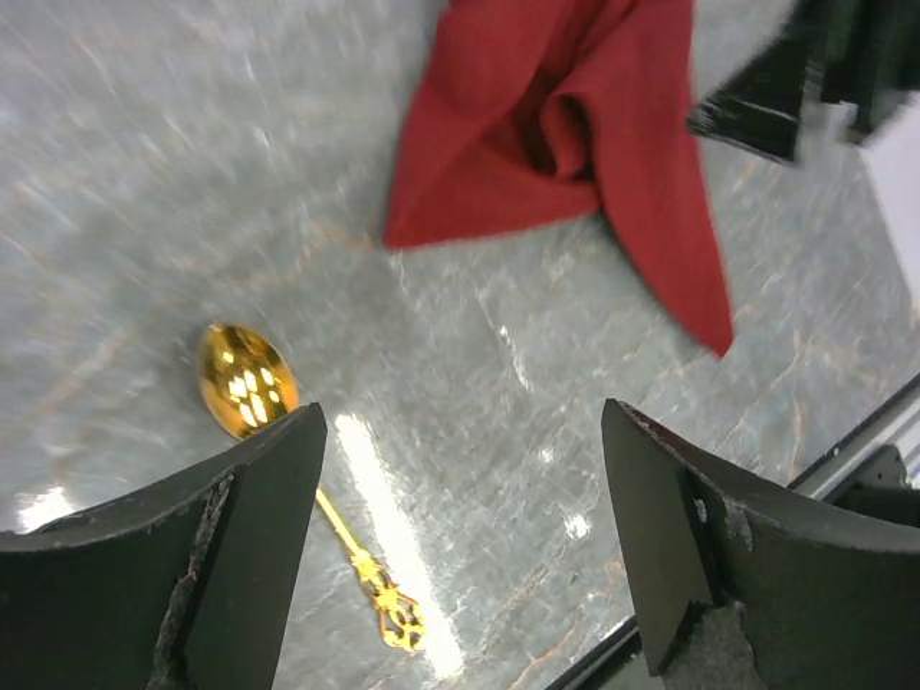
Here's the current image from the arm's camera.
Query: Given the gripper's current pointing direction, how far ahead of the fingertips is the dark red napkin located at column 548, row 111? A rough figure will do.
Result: roughly 26 centimeters
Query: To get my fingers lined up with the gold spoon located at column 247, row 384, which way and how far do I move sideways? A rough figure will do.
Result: left 10 centimeters
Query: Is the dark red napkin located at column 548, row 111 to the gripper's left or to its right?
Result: right
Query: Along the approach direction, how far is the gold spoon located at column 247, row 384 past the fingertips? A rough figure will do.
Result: roughly 7 centimeters
